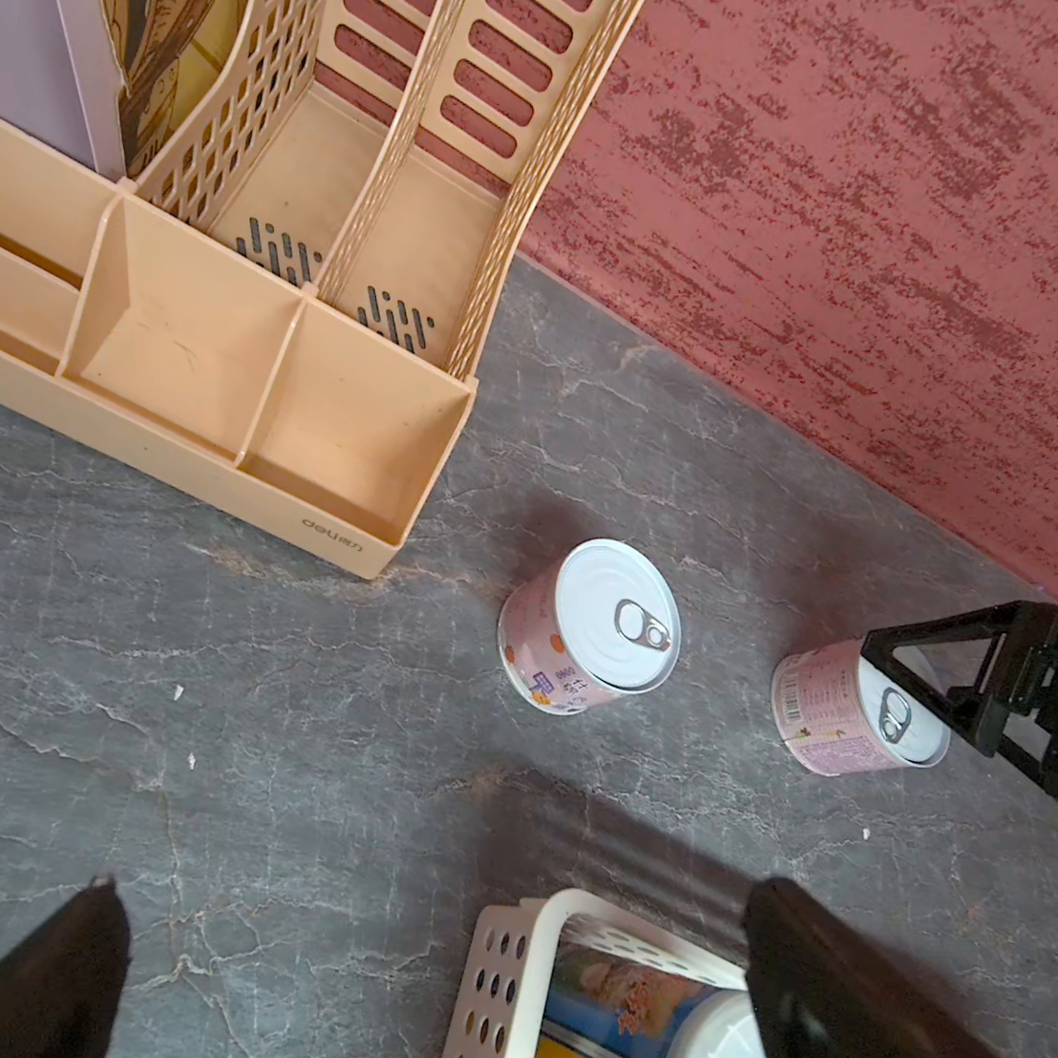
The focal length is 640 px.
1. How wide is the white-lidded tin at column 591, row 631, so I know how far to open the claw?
0.094 m
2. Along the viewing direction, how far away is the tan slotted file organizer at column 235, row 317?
0.291 m
